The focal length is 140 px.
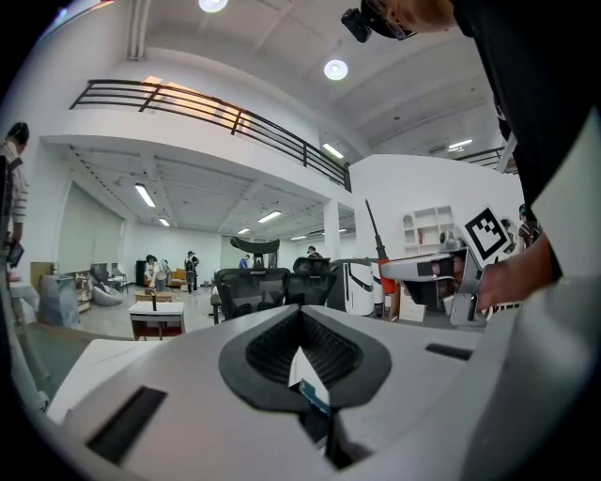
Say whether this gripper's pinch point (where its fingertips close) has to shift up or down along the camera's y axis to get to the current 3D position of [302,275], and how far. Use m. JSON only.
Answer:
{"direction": "down", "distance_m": 0.274}

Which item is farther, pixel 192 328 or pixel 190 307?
pixel 190 307

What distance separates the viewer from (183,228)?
173.98 inches

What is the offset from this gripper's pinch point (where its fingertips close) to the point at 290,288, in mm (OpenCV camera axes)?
(-83, 401, 1104)

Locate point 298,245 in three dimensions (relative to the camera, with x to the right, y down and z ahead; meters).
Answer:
(-0.044, 0.369, 6.651)

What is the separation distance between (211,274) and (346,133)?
6949 mm

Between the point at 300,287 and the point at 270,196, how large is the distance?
2.576 m

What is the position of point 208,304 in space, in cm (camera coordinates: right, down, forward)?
(-241.1, 178.0, 317.2)

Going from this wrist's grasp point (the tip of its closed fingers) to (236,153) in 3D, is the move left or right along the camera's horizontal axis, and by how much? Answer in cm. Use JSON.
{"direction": "left", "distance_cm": 88.0}

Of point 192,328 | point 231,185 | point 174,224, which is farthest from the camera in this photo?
point 174,224

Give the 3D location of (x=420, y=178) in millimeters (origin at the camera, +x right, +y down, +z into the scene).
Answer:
(2403, -1171, 2184)

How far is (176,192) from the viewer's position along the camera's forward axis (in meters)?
2.562

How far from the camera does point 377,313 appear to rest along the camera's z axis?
6.800 feet

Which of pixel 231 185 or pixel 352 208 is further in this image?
pixel 352 208

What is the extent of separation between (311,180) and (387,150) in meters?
5.044

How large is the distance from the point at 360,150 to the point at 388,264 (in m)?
5.727

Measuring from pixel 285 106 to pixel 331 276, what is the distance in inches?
153.98

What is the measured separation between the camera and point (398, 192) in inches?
99.81

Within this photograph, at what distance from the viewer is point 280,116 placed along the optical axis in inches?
101.50

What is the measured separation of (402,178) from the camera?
2481 millimetres

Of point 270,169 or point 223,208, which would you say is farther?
point 223,208

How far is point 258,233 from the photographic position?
5931 mm

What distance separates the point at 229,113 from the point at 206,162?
3.357ft

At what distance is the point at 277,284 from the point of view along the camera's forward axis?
3.368 feet

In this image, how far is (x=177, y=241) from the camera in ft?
13.932

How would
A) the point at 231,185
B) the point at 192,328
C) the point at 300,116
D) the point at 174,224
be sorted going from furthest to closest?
the point at 174,224 → the point at 300,116 → the point at 231,185 → the point at 192,328

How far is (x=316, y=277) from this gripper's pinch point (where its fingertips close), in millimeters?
1153
